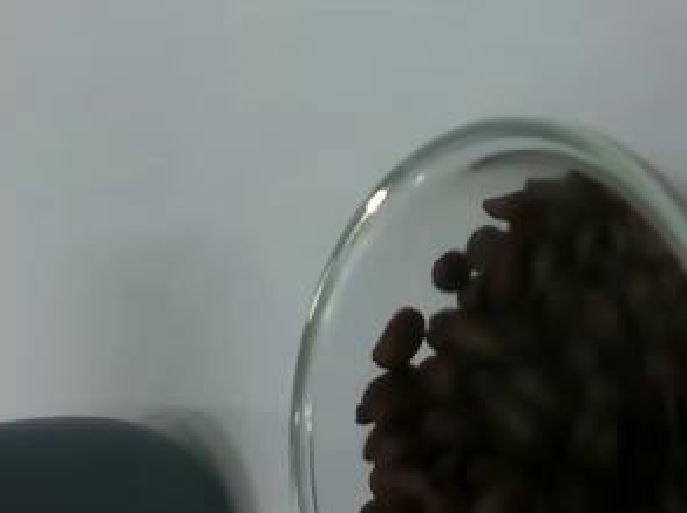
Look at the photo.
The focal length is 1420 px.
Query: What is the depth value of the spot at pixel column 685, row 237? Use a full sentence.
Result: From where the picture was taken, the spot at pixel column 685, row 237 is about 183 mm away.
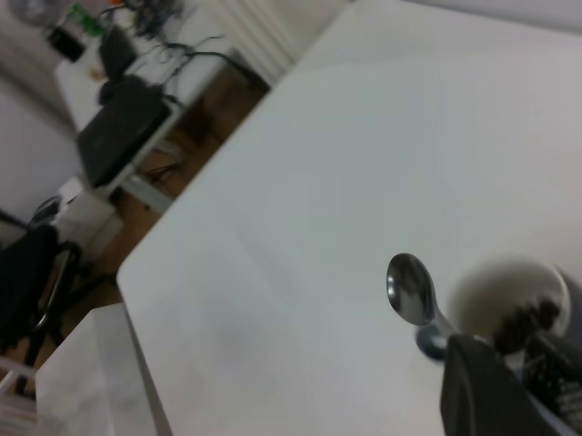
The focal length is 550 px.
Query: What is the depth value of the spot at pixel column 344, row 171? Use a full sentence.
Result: From where the picture was taken, the spot at pixel column 344, row 171 is about 661 mm away.
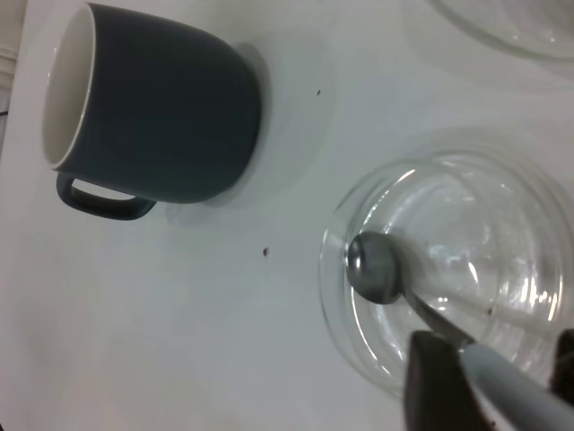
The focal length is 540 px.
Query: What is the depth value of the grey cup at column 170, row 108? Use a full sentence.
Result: From where the picture was taken, the grey cup at column 170, row 108 is about 255 mm away.
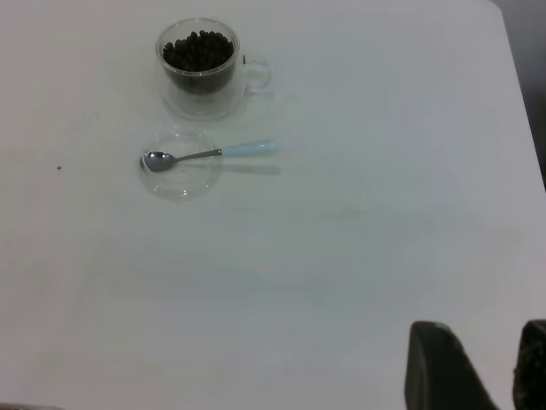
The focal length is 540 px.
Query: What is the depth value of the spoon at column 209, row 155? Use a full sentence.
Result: From where the picture was taken, the spoon at column 209, row 155 is about 590 mm away.
